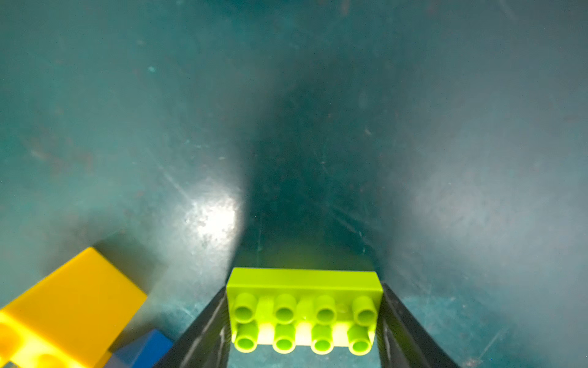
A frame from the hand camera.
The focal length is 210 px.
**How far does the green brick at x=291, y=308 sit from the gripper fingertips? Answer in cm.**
1.9 cm

